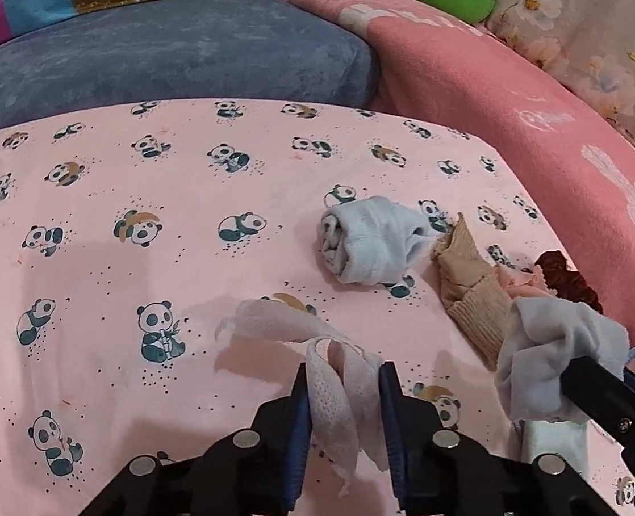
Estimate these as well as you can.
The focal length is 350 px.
- Which is farther from the spot the photo was taken from, the point at 446,236 or the point at 471,49?
- The point at 471,49.
- What's the depth to the point at 320,403, in inches?
- Roughly 4.0 inches from the viewpoint.
- What's the z-distance of the point at 467,364 from the camera, in inches?
- Approximately 7.9 inches.
